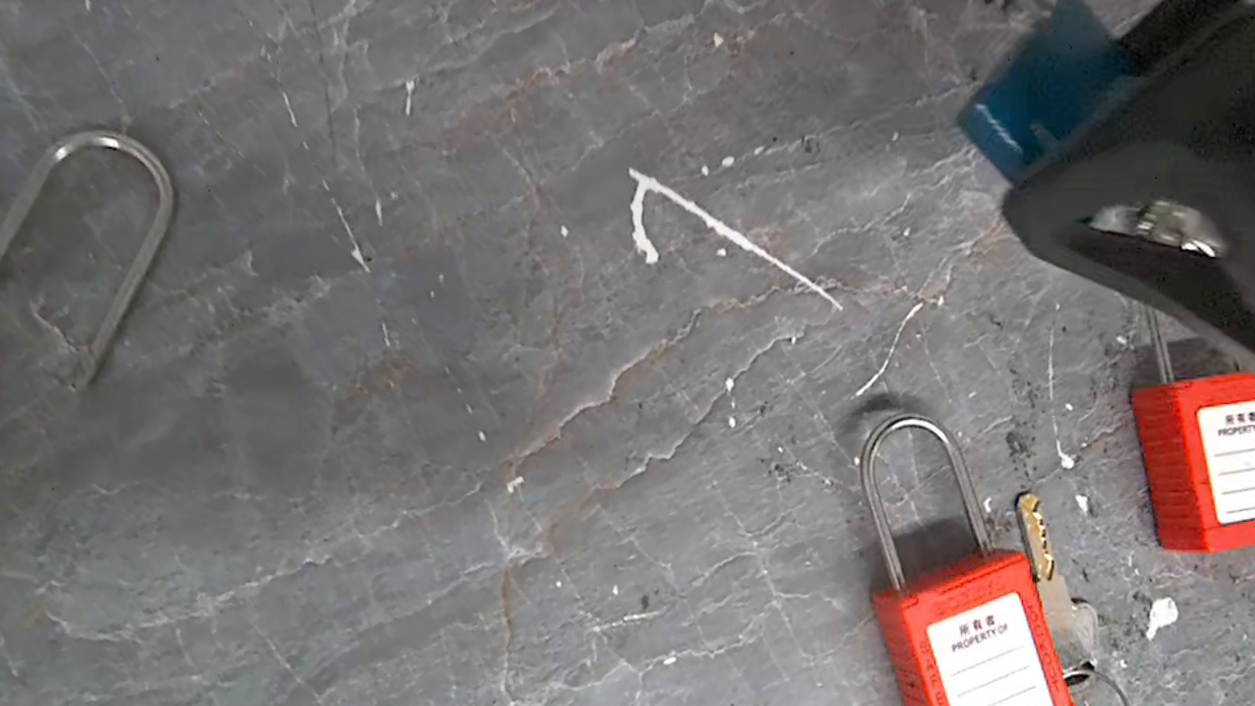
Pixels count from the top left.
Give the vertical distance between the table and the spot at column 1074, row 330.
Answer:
about 0.0 inches
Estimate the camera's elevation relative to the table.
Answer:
about 9.4 inches
